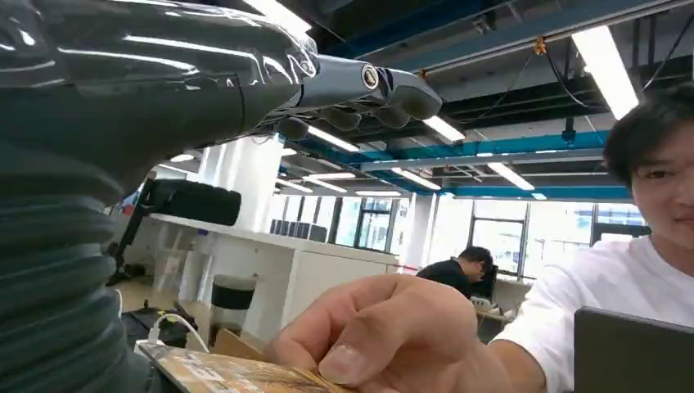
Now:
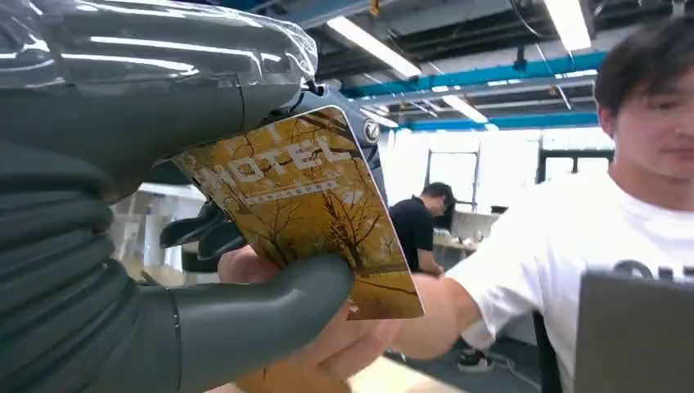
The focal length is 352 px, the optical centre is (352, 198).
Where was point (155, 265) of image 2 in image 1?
[188, 299]
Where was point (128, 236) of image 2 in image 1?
[168, 270]
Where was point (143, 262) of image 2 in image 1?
[178, 295]
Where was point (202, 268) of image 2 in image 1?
[231, 306]
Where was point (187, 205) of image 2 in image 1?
[226, 244]
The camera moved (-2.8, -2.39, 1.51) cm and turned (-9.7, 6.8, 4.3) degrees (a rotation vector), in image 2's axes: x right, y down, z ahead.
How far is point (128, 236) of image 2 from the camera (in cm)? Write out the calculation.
Match in image 1: (168, 270)
Lens distortion: small
Without the rotation = (168, 270) rotated by (9.7, -6.8, -4.3) degrees = (121, 228)
Parallax in y = 228 - 236 = -8 px, too small to triangulate
Depth by eye ≈ 109.6 cm
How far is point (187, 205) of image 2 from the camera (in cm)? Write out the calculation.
Match in image 1: (226, 244)
Lens distortion: small
Without the rotation = (226, 244) rotated by (9.7, -6.8, -4.3) degrees = (180, 196)
Parallax in y = 196 - 205 = -9 px, too small to triangulate
Depth by eye ≈ 101.7 cm
